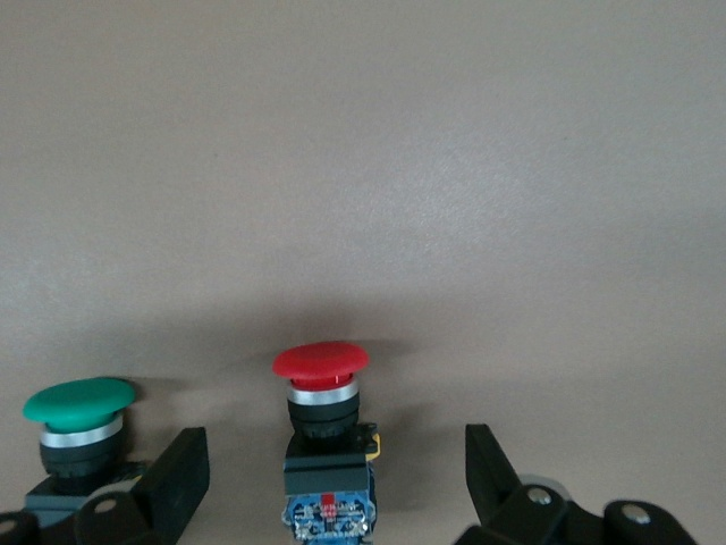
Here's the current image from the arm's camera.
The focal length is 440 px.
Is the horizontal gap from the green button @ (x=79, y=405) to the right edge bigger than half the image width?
Yes.

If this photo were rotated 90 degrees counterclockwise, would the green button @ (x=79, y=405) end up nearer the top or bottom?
Bottom.

